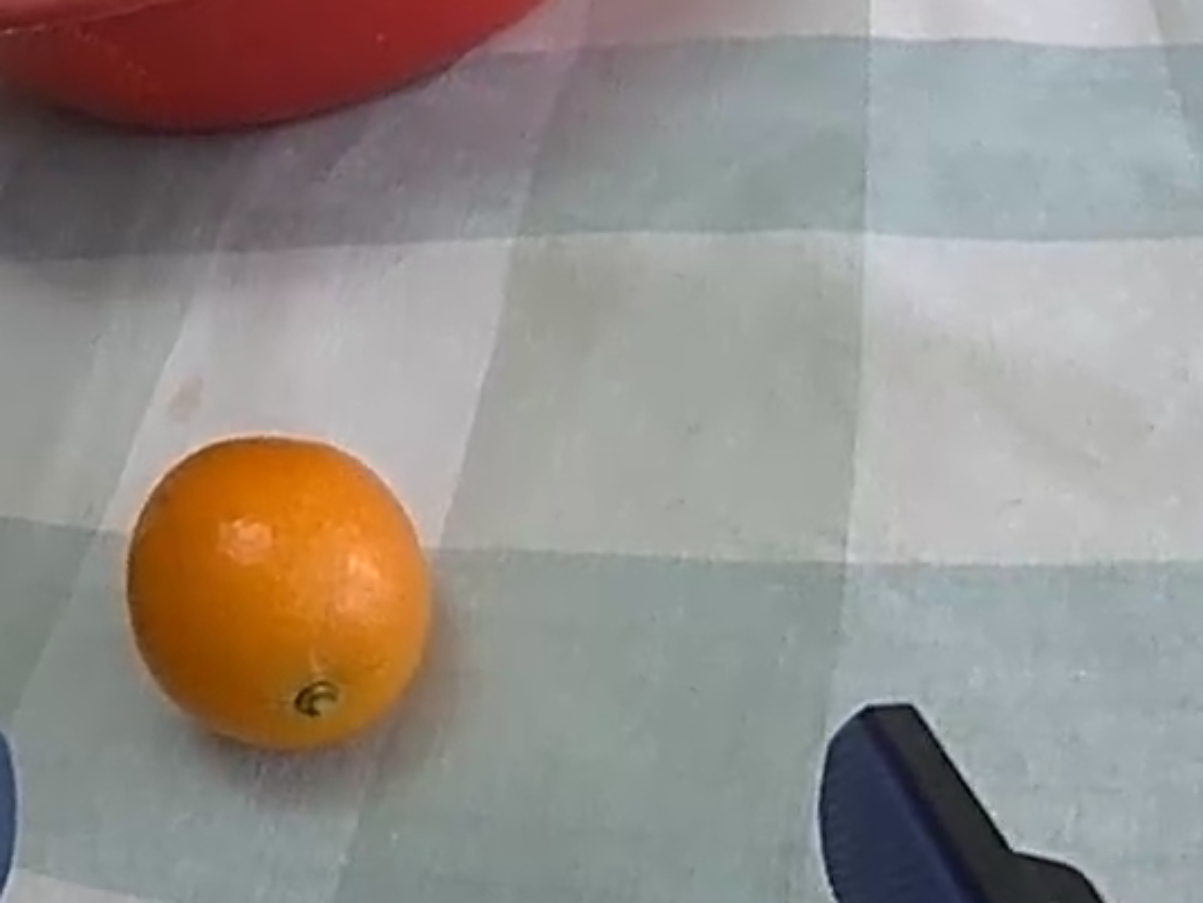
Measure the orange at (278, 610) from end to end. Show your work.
Physical size ~ 3.7 cm
Edges: (278, 435), (278, 753)
Size in the image = 753 - 435 = 318 px
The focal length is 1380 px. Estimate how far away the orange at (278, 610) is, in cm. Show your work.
Depth = focal length * physical size / size in the image = 1380 * 3.7 / 318 = 16.1 cm
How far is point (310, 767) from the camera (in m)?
0.165
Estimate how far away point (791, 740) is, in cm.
15.0
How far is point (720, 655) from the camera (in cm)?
16.0
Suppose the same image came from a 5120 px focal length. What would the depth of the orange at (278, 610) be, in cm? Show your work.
Depth = focal length * physical size / size in the image = 5120 * 3.7 / 318 = 59.6 cm
